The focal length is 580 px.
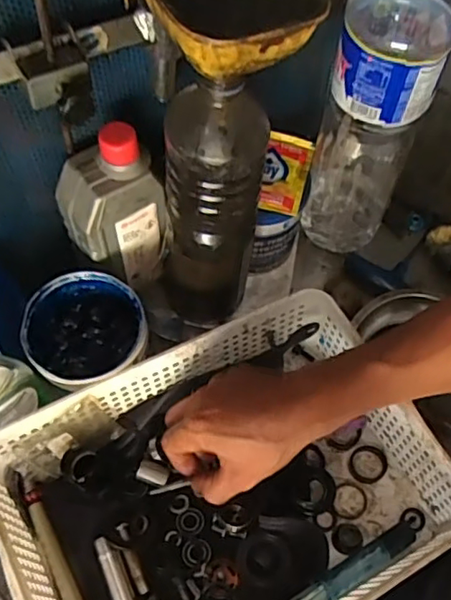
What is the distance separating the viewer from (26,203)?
0.53 m

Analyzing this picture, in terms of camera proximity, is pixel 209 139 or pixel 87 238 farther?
pixel 87 238

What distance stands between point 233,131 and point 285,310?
0.18 meters

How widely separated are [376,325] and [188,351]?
0.21m

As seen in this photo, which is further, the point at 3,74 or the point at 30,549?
the point at 30,549

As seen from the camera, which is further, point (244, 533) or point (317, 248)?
point (317, 248)

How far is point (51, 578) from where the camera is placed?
444 millimetres

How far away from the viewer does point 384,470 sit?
506 mm

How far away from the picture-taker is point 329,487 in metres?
0.49

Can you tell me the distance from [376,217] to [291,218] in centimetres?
13.7

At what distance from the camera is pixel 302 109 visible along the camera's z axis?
647 millimetres

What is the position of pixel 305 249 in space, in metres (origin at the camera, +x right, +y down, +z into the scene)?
(0.090, -0.054, 0.653)

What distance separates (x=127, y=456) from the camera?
1.645ft

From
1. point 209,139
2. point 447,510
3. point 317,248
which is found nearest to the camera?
point 209,139

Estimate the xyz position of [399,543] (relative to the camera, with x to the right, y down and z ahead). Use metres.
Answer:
(0.148, 0.206, 0.458)

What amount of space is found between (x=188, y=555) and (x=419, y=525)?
0.664 ft

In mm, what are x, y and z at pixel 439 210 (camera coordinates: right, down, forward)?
(241, -99, 657)

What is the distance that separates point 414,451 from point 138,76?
1.240 ft

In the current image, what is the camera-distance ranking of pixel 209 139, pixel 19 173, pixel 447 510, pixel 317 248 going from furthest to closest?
1. pixel 317 248
2. pixel 19 173
3. pixel 447 510
4. pixel 209 139

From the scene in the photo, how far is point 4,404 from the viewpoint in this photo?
0.46 meters

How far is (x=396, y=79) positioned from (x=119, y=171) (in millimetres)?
224

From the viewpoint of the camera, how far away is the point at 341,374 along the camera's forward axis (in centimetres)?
42.2

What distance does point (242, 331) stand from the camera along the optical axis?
0.51 m
